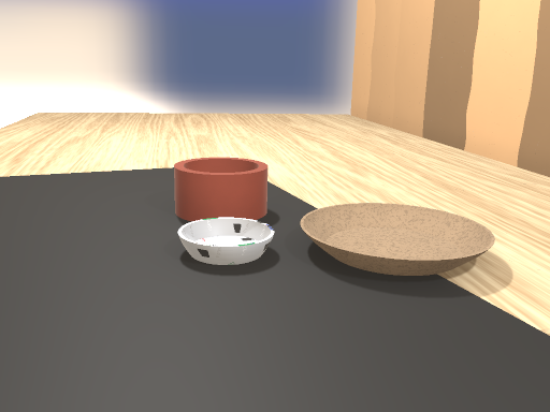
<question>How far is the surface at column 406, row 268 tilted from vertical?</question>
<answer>Around 49 deg</answer>
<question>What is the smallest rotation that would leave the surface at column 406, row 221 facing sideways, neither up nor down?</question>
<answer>Around 50 deg</answer>
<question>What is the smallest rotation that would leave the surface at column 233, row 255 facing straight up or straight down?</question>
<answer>Around 62 deg</answer>
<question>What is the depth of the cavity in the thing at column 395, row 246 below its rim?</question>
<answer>Around 1.8 centimetres</answer>
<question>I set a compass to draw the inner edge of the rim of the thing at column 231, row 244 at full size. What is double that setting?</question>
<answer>Around 7.2 centimetres</answer>
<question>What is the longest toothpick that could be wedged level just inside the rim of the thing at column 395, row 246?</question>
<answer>Around 15.1 centimetres</answer>
